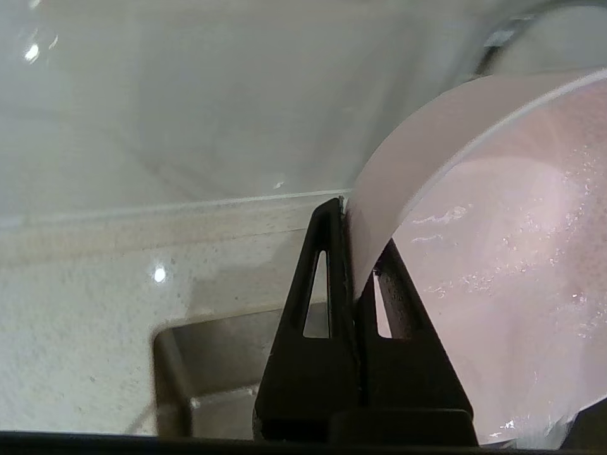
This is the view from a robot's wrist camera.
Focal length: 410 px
Give me the range from the camera to the spot at (61, 30). (Unit: cm) Number only. 32
Range to the spot at (143, 218)? (Unit: cm) Number only. 46
Compute the depth of the spot at (573, 368) in camera coordinates. (Unit: cm) Number only. 15
camera to the spot at (128, 296) distance pls
(Unit: cm) Number only. 42
Going by depth from the camera, is the spot at (222, 91) the nearer one relative to the spot at (111, 245)? Return a boolean. true
Is the spot at (79, 344) less than 90 cm away from where the picture was taken? Return a boolean. true
Could you tell me how far apart the spot at (79, 344) and the spot at (61, 30) really are? (Unit: cm) Number only. 27
